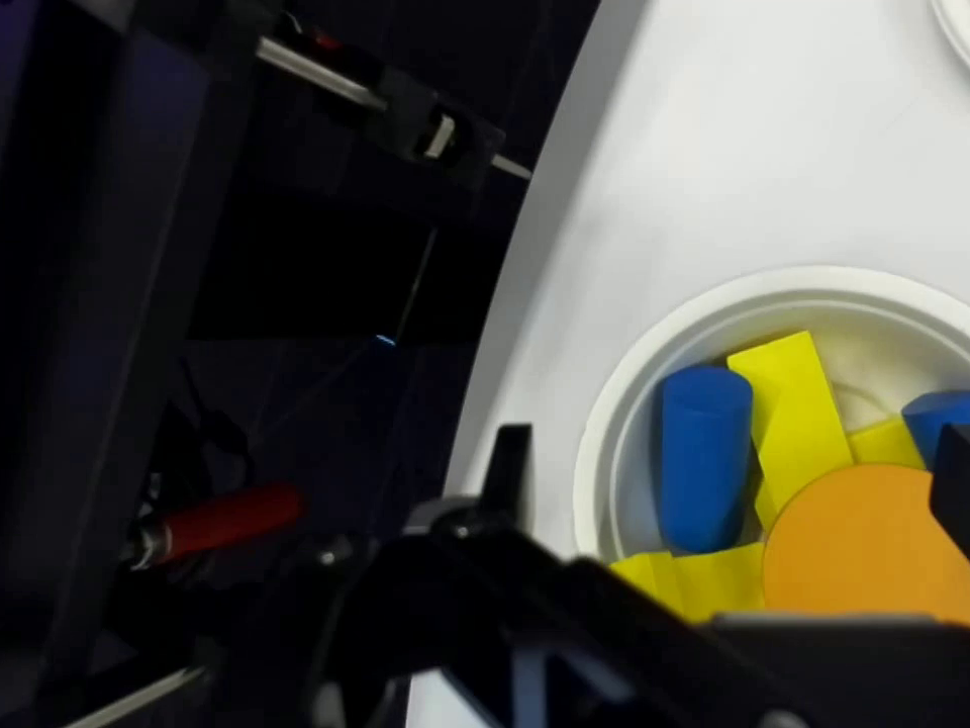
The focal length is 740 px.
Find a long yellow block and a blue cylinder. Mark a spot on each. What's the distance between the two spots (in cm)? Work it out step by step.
Long yellow block: at (803, 408), depth ≈ 24.8 cm
Blue cylinder: at (704, 461), depth ≈ 24.3 cm
Gap across the image ≈ 3.8 cm
Depth gap = 24.8 − 24.3 = 0.5 cm
Total distance = √(gap across the image² + depth gap²) = √(3.8² + 0.5²) = 3.8 cm
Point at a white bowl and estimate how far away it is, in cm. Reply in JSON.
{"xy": [818, 280], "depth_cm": 22.7}
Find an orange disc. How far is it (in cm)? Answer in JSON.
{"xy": [876, 537], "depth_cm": 22.2}
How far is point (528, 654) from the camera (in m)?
0.094
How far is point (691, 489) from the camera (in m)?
0.248
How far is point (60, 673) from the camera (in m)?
0.215
